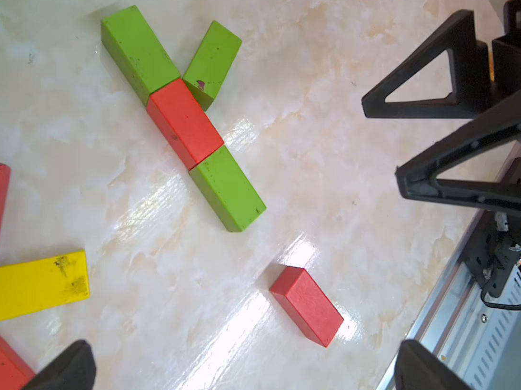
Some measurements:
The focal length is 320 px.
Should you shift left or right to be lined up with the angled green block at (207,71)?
left
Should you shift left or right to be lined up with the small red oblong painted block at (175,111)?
left
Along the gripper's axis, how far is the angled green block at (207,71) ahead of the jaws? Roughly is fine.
20 centimetres
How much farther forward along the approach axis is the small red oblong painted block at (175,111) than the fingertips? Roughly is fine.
17 centimetres
